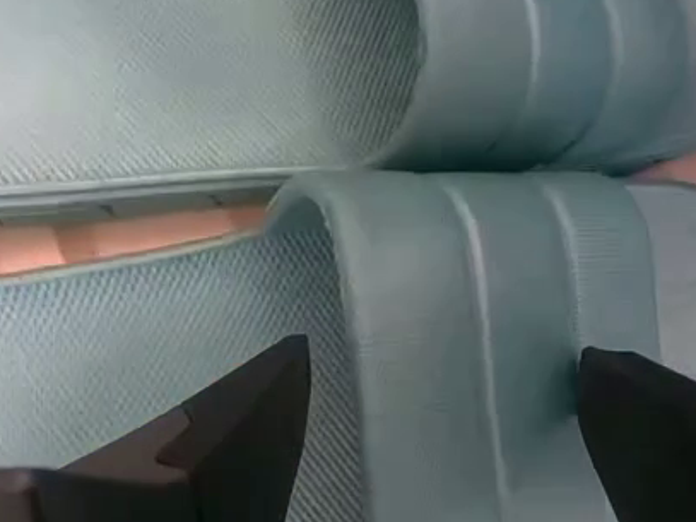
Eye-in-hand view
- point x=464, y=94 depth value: 0.10 meters
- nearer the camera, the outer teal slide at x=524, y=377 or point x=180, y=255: the outer teal slide at x=524, y=377
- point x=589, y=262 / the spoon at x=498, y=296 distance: not in this picture
